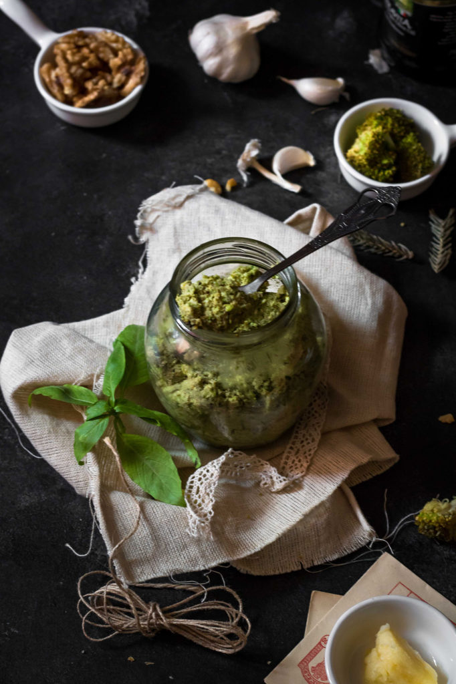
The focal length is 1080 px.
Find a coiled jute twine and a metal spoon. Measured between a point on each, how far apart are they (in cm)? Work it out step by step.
Coiled jute twine: pixel (155, 616), depth ≈ 60.9 cm
Metal spoon: pixel (339, 228), depth ≈ 57.9 cm
Gap in the image plane ≈ 23.8 cm
Depth gap = 60.9 − 57.9 = 3.0 cm
Distance = √(gap in the image plane² + depth gap²) = √(23.8² + 3.0²) = 24.0 cm
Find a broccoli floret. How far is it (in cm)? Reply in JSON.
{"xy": [389, 148], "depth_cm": 70.3}
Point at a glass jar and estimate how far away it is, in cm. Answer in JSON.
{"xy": [235, 363], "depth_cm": 58.4}
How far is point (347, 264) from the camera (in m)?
0.67
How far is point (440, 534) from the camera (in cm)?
62.3
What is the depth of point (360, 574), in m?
0.63
